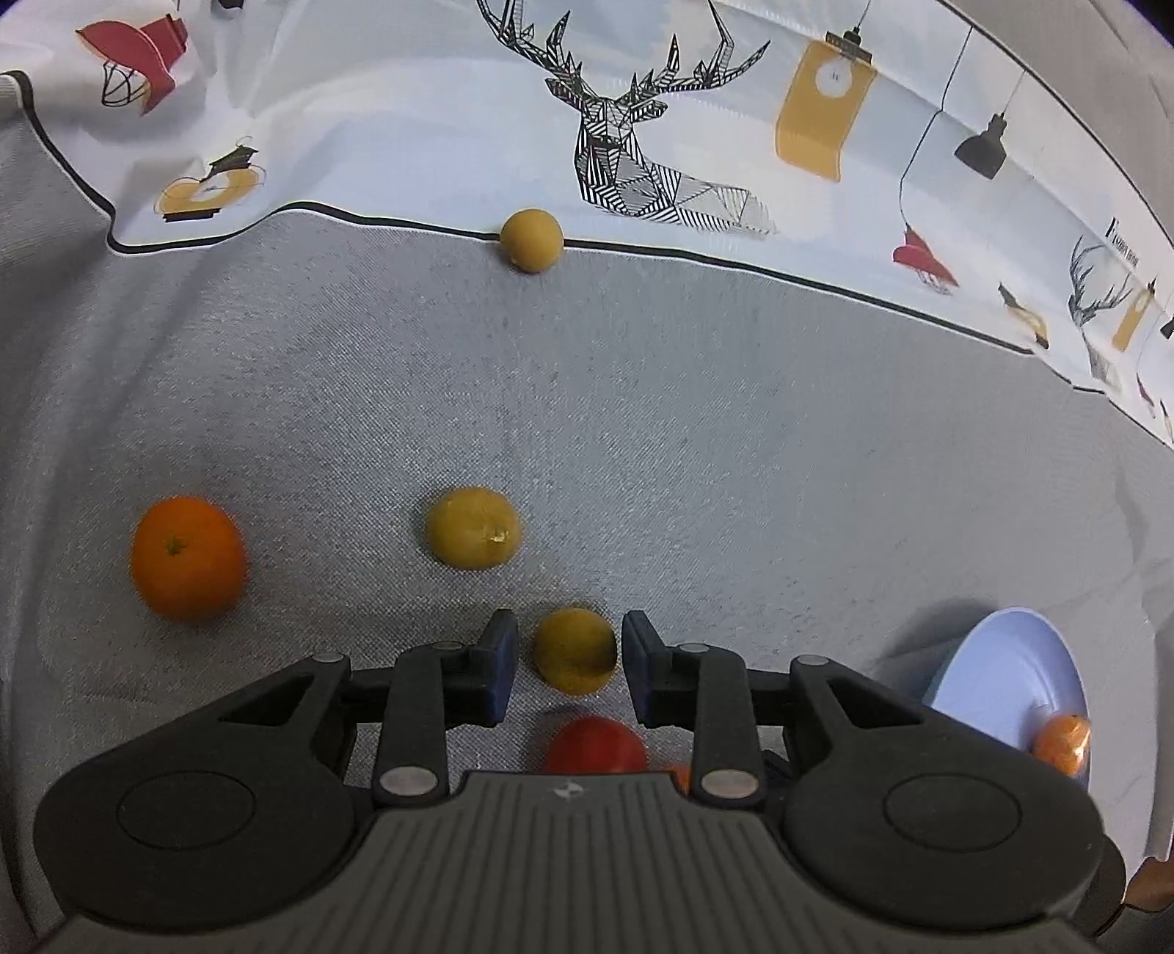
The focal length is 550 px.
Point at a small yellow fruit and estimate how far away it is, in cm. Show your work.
Pixel: (572, 641)
Opposite edges: (575, 607), (575, 695)
Size in the image = 695 - 607 = 88 px
Actual size ≈ 2.7 cm
Depth = focal length * actual size / size in the image = 550 * 2.7 / 88 = 16.9 cm
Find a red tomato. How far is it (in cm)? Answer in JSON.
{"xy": [593, 746], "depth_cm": 14.6}
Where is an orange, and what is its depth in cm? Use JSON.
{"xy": [189, 561], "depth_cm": 12.5}
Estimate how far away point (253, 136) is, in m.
0.232
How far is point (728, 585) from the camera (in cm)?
19.9
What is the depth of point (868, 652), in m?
0.205
